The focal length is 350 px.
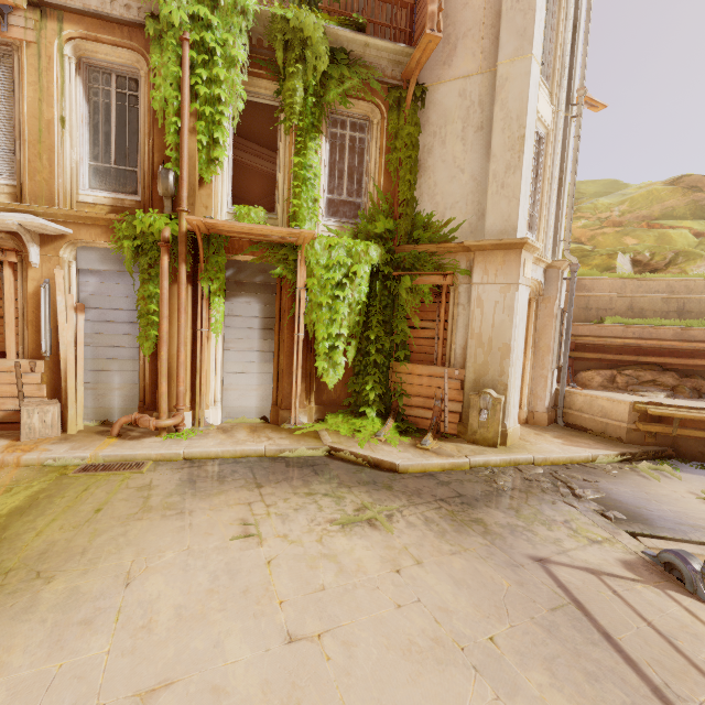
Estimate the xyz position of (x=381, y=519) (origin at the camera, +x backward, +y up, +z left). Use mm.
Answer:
(-4832, -2288, -400)

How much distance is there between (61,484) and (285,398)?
173 inches

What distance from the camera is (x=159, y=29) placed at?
6.98 m

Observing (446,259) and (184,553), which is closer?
(184,553)

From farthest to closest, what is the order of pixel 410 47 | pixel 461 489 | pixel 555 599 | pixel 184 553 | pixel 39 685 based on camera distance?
1. pixel 410 47
2. pixel 461 489
3. pixel 184 553
4. pixel 555 599
5. pixel 39 685

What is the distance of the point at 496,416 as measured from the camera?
7680 mm

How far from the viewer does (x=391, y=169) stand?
8.77 meters

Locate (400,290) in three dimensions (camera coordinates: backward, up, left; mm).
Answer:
(-8734, 1542, -1187)

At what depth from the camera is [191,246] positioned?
7.44 meters

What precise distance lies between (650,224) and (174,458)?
2409 cm

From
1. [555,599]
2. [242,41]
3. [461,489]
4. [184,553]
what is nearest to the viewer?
[555,599]

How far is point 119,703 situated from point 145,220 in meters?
7.50

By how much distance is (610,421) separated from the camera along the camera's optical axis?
877cm

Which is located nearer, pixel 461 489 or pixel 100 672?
pixel 100 672

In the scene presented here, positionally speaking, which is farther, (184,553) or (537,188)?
(537,188)

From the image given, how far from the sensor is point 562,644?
10.1ft

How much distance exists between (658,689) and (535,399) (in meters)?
7.78

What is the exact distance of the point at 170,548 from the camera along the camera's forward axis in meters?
4.09

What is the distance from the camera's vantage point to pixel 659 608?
140 inches

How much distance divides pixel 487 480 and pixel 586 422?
485cm

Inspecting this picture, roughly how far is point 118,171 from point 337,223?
499 cm

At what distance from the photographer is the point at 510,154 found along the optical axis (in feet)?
25.3

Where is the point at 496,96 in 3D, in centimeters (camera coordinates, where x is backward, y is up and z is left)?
(-778, 565, -317)
